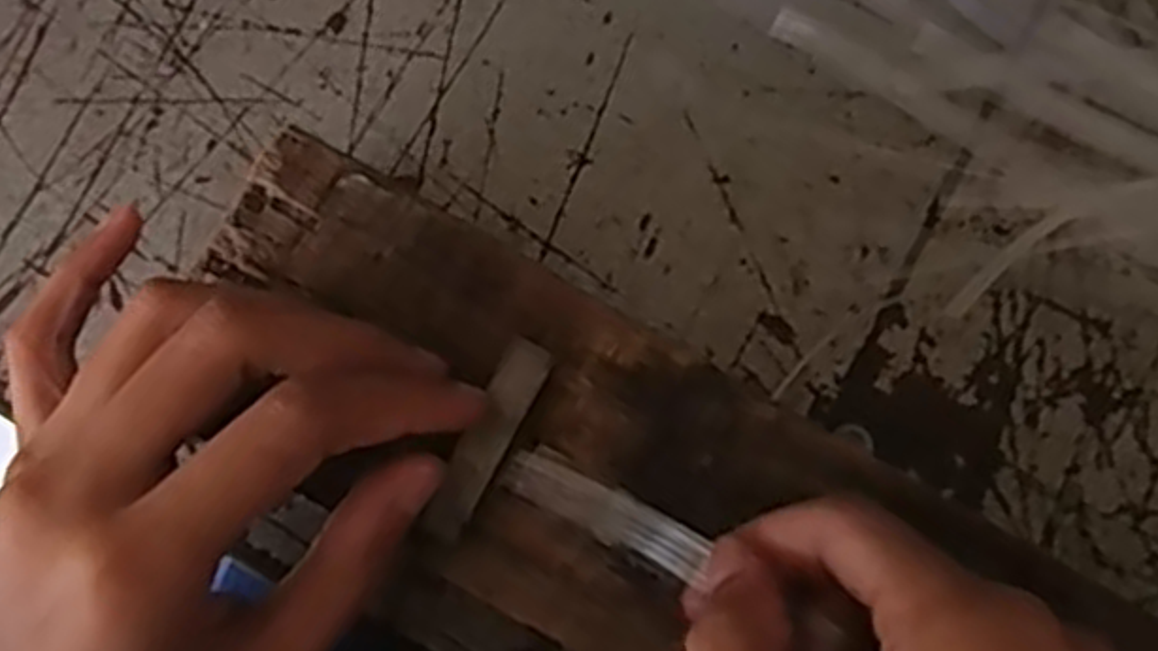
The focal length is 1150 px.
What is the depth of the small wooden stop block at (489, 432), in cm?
24.6
